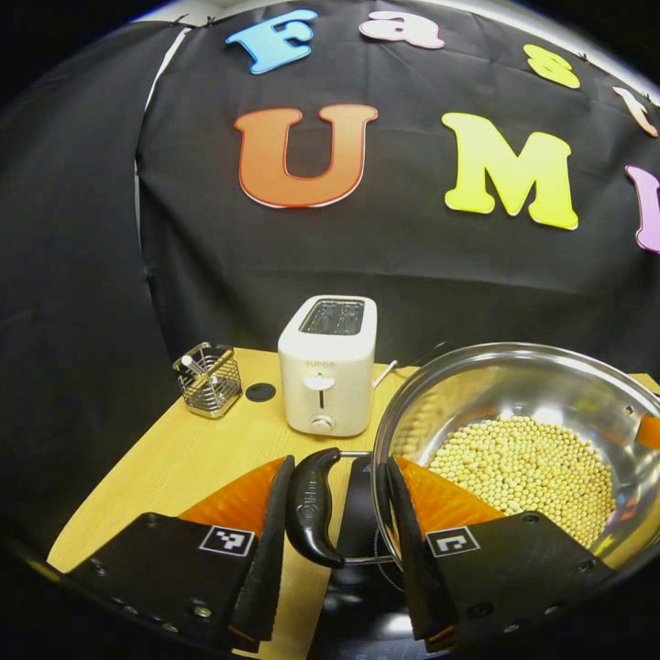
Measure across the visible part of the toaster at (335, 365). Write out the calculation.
True size ~ 10.8 cm
Edges: (279, 362), (372, 368)
Size in the image = sqrt((372 - 279)**2 + (368 - 362)**2) = 93 px
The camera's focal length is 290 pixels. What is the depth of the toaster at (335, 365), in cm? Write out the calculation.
Distance = focal length * true size / size in the image = 290 * 10.8 / 93 = 33.7 cm
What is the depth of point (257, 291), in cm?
59.9
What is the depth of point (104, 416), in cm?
47.2
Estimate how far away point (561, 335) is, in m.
0.605
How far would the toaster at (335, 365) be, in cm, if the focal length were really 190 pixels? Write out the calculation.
Distance = focal length * true size / size in the image = 190 * 10.8 / 93 = 22.1 cm
